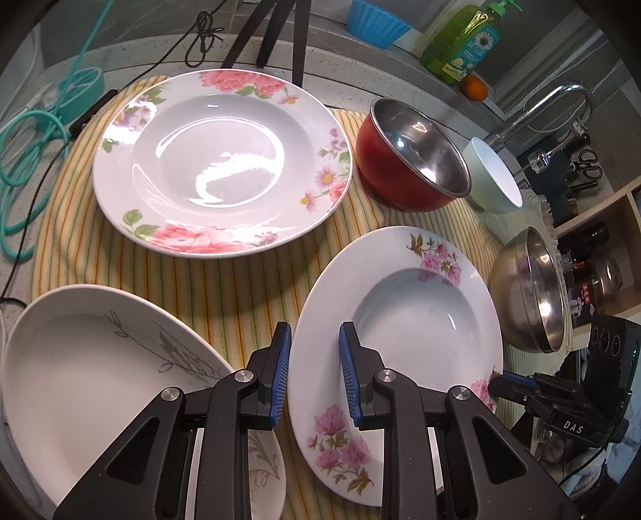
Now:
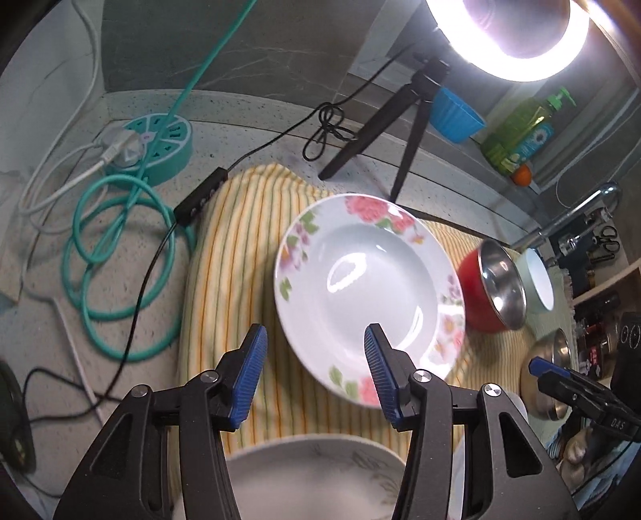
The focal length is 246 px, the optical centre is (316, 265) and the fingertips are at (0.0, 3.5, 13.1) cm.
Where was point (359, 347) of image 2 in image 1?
[190, 201]
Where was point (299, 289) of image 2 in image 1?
[129, 146]
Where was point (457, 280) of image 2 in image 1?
[343, 134]
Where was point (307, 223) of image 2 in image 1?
[152, 96]
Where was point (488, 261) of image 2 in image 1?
[396, 123]
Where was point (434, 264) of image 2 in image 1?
[311, 121]
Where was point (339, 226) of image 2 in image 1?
[191, 97]
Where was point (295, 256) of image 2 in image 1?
[131, 121]
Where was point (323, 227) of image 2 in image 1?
[171, 98]
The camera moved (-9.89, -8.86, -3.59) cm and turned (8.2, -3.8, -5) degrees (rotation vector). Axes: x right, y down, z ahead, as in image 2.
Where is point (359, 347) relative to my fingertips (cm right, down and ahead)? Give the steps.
Match in image 1: (190, 201)
Lens distortion: too large to triangulate
Depth ≈ 18.0 cm
Right of the camera ≈ 3.3 cm
Down from the camera ≈ 6.3 cm
Offset = (right, down, depth) - fingertips = (3.3, 6.3, 18.0) - (0.0, 3.5, 13.1) = (3.3, 2.8, 4.9) cm
Would the fingertips close on that exact spot? no
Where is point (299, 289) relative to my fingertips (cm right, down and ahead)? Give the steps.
Match in image 1: (129, 146)
Lens distortion: too large to triangulate
Depth ≈ 16.8 cm
Right of the camera = (x - centre x) × depth / focal length = (299 - 316) × 16.8 / 246 = -1.2 cm
Down from the camera = (y - centre y) × depth / focal length = (289 - 265) × 16.8 / 246 = 1.6 cm
Offset = (right, down, depth) - fingertips = (-1.2, 1.6, 16.8) - (0.0, 3.5, 13.1) = (-1.2, -1.9, 3.7) cm
Would the fingertips close on that exact spot? no
